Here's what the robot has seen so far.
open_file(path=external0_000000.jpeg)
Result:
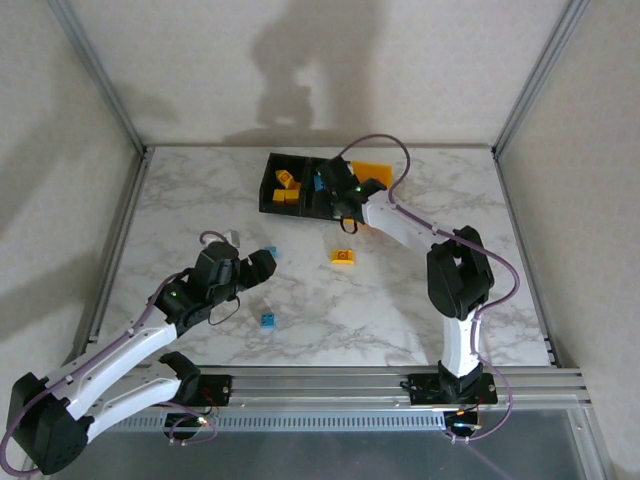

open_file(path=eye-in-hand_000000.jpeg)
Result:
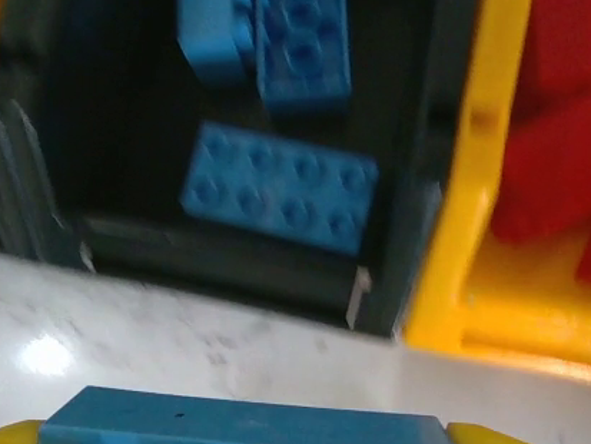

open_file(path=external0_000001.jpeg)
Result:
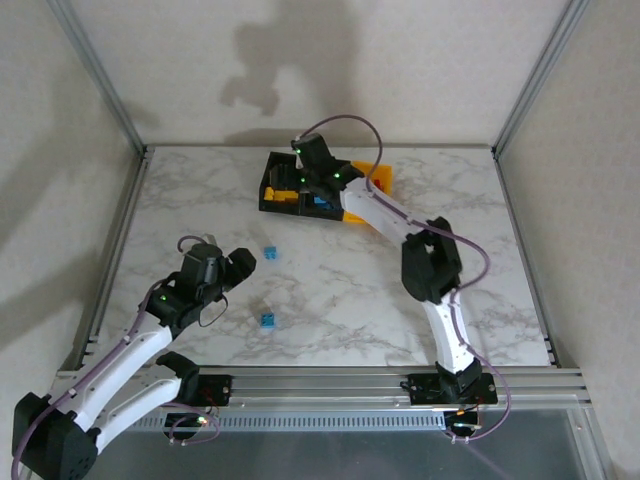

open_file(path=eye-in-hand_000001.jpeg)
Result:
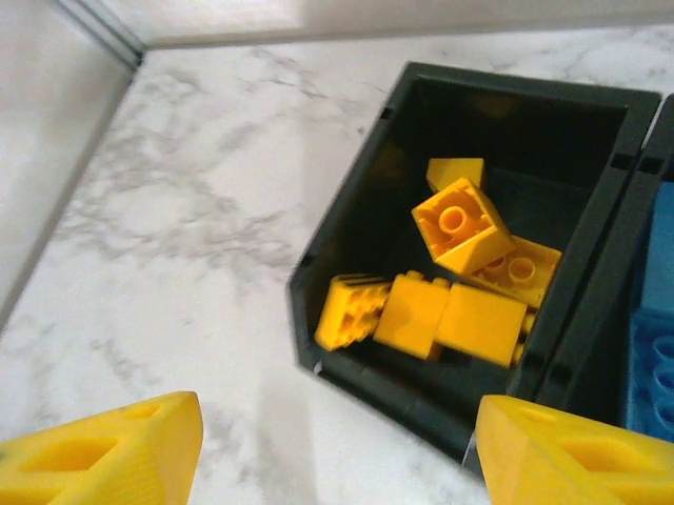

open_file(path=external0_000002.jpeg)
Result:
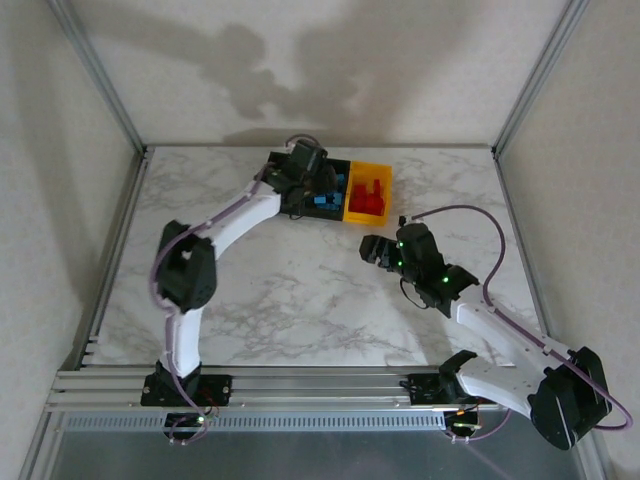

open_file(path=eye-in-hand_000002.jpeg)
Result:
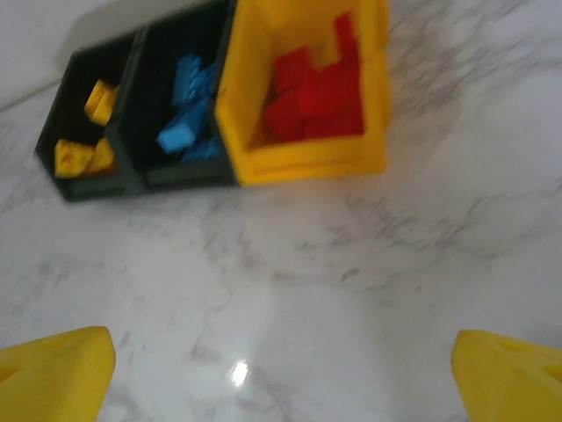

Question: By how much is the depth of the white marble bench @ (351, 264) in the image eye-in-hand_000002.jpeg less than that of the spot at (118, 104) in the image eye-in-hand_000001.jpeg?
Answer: 0.256 meters

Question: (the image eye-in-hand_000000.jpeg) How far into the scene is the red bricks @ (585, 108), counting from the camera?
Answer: ~0.181 meters

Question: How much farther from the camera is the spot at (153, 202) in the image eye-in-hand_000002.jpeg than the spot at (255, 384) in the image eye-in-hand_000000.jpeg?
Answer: 0.172 meters

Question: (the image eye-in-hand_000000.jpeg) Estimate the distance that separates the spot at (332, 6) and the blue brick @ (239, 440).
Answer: ~0.163 meters

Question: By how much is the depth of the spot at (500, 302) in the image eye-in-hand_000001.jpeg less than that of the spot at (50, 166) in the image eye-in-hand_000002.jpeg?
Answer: 0.166 meters

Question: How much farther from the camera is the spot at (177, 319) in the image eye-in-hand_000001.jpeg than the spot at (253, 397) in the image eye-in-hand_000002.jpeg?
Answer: 0.084 meters

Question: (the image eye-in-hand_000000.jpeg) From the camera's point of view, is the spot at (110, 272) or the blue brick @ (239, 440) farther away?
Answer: The spot at (110, 272)

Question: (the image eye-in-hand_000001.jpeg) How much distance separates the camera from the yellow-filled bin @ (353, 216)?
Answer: ~0.219 meters

